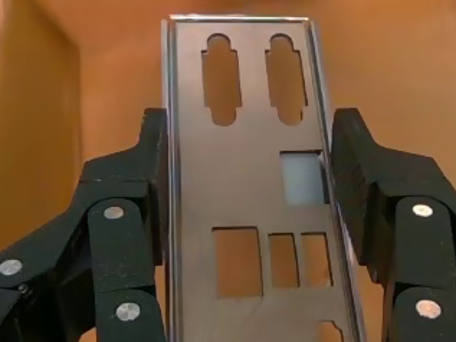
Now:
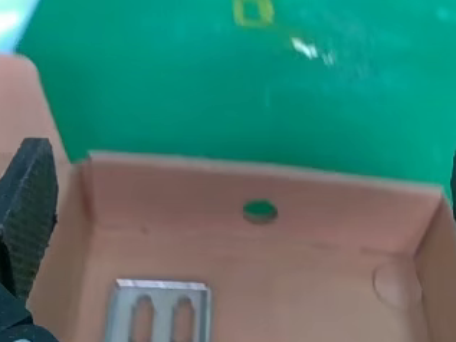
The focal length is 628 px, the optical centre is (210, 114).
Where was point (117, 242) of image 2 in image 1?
[111, 63]
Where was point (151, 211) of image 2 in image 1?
[138, 11]
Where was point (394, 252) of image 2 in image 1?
out of view
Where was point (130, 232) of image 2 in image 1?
[124, 46]
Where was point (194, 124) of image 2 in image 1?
out of view
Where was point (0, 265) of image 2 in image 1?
on the gripper
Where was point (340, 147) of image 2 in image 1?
out of view
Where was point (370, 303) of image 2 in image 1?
out of view
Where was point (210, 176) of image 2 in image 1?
out of view
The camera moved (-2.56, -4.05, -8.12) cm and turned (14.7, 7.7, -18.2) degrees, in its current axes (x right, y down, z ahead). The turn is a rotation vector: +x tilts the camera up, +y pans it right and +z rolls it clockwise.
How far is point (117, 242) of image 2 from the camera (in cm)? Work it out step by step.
In image 1: (111, 63)
Lens distortion: small
Without the rotation = (111, 63) rotated by (-14.7, -7.7, 18.2) degrees = (18, 180)
Parallax in x = 18 - 117 = -99 px
Pixels from centre = 18 - 210 = -192 px
Depth = (focal length * move right - pixels from centre * move ahead) / parallax = (628 * (-2.56) - (-192) * (-8.12)) / (-99) = (-1607.68 - 1559.04) / (-99) = -3166.72 / (-99) = 32.0 cm
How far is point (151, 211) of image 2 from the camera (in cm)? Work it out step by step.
In image 1: (138, 11)
Lens distortion: small
Without the rotation = (138, 11) rotated by (-14.7, -7.7, 18.2) degrees = (64, 139)
Parallax in x = 64 - 151 = -87 px
Pixels from centre = 64 - 210 = -146 px
Depth = (focal length * move right - pixels from centre * move ahead) / parallax = (628 * (-2.56) - (-146) * (-8.12)) / (-87) = (-1607.68 - 1185.52) / (-87) = -2793.2 / (-87) = 32.1 cm
